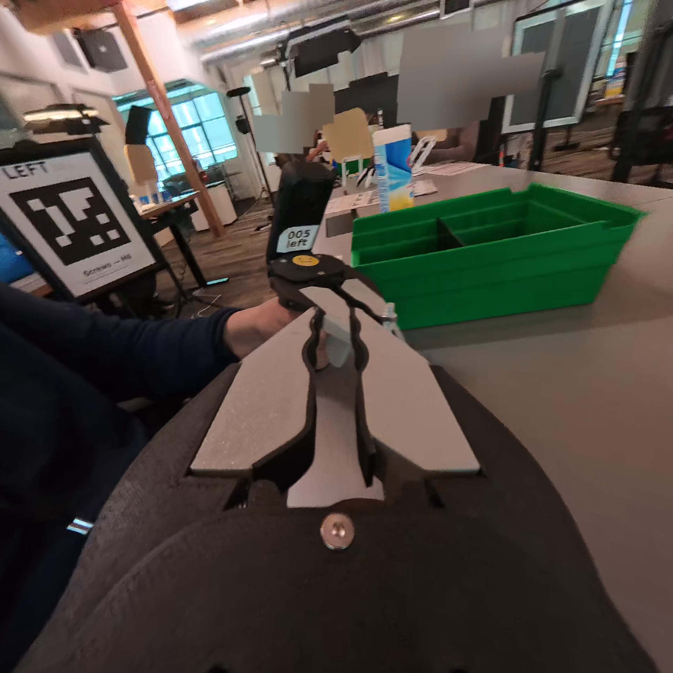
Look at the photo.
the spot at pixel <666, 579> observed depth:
14.6cm
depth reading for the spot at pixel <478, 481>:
6.2cm
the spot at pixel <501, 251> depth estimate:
28.7cm
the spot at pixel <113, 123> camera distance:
476.3cm
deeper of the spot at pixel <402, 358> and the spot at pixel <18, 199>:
the spot at pixel <18, 199>
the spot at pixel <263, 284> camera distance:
273.3cm
